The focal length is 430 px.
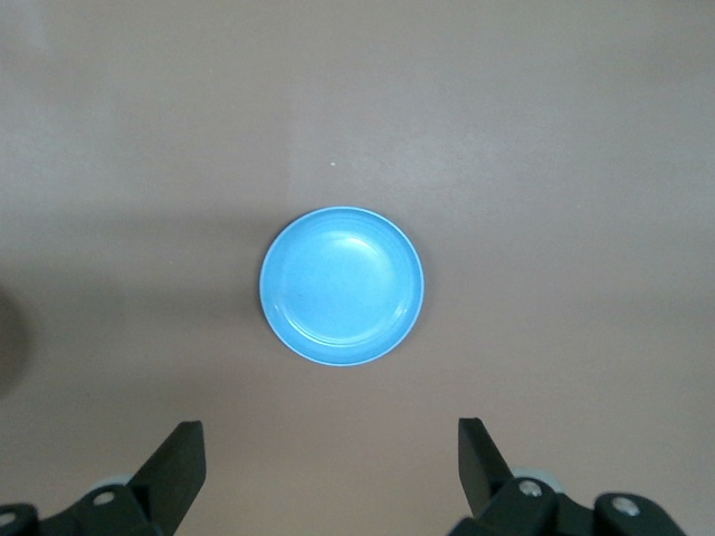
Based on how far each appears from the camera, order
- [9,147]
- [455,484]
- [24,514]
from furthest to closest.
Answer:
1. [455,484]
2. [9,147]
3. [24,514]

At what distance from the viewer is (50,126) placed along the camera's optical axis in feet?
1.617

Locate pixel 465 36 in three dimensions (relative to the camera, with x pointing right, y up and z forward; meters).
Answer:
(0.122, 0.272, 0.499)

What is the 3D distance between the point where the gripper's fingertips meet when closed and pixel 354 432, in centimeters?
44.1

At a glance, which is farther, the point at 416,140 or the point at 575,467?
the point at 575,467

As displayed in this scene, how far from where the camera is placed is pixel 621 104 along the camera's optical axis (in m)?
0.522

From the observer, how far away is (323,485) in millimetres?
587

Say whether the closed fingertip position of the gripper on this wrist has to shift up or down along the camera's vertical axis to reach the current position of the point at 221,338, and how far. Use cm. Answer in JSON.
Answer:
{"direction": "down", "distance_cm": 2.8}

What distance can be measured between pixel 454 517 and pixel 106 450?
48.1cm

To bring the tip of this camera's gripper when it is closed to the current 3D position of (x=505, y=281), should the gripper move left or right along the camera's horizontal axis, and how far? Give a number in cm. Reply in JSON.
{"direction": "right", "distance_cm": 19.6}

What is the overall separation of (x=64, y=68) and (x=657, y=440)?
894 millimetres

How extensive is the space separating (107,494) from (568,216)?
1.829 ft

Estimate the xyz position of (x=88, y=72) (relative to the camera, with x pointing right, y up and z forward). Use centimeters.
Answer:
(-30.8, 22.4, 48.5)

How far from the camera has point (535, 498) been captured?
0.099m

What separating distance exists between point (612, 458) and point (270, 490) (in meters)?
0.479

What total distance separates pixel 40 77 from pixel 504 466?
60.6cm

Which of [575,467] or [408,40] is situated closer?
[408,40]

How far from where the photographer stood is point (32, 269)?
1.701 feet

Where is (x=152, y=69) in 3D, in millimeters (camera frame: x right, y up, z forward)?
(-237, 228, 488)

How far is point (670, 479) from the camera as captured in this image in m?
0.615

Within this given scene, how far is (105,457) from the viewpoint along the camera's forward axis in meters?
0.562

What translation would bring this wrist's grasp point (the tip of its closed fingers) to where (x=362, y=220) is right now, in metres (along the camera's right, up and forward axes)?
(0.013, 0.119, 0.354)

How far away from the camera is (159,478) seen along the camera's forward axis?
115 millimetres

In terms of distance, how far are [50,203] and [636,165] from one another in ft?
2.341

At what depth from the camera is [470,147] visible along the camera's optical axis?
521mm

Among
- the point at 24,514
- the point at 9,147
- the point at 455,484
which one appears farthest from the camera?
the point at 455,484

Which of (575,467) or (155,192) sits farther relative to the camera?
(575,467)
